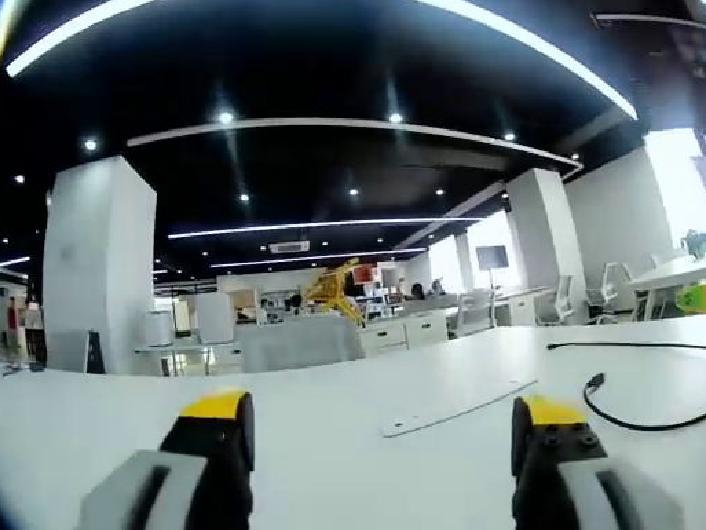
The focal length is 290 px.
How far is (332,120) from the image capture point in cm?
258.6

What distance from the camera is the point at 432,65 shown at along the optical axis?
6.924ft

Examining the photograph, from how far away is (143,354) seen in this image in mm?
2266

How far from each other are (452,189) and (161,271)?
6.190 m

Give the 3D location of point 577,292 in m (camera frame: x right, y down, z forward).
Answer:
(3.290, 0.434, 3.347)

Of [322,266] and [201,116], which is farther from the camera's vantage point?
[322,266]

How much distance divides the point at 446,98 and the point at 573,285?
3.160 metres

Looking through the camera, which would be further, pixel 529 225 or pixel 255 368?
pixel 529 225

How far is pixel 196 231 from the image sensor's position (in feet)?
16.617

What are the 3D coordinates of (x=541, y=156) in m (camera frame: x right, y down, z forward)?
(2.853, -1.665, 3.534)

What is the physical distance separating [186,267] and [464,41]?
6101 millimetres

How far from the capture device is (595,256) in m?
3.785

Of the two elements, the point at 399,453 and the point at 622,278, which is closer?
the point at 399,453

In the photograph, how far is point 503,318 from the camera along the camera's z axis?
272.6 centimetres

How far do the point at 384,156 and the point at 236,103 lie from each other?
6.668 ft

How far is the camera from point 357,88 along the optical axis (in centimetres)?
241.6

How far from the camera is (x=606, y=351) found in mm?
410
